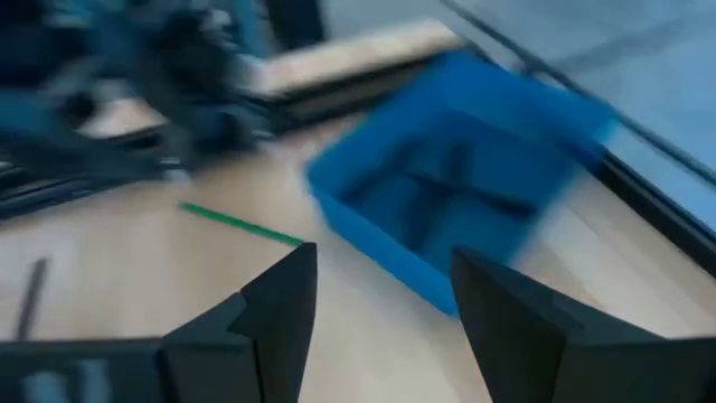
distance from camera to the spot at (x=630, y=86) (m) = 1.688
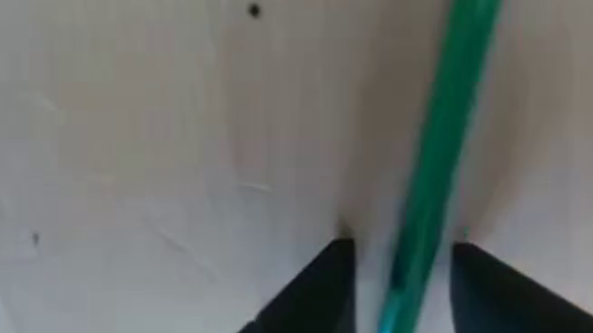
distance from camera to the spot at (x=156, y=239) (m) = 0.099
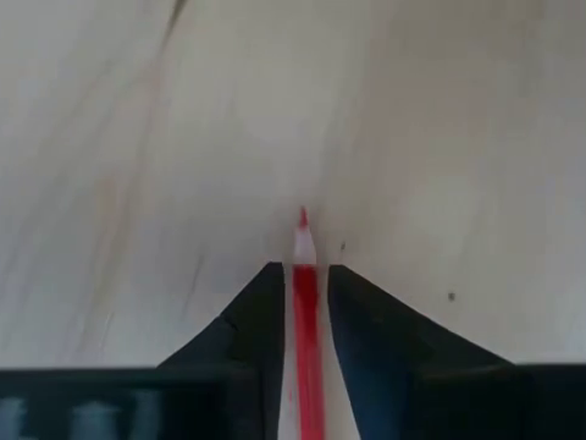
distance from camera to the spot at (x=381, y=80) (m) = 0.108
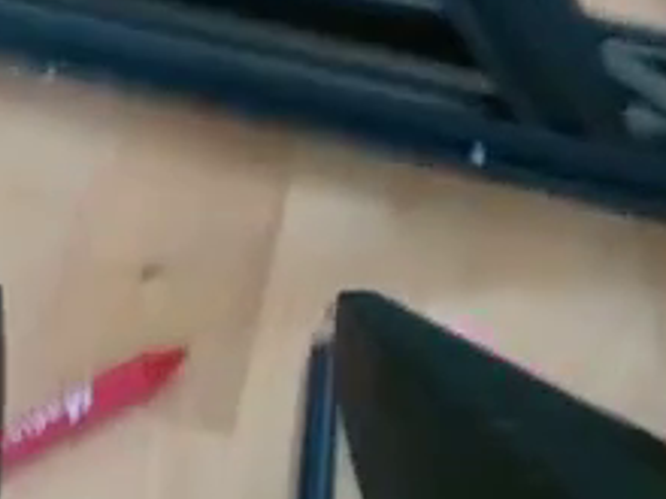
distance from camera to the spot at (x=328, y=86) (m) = 0.278
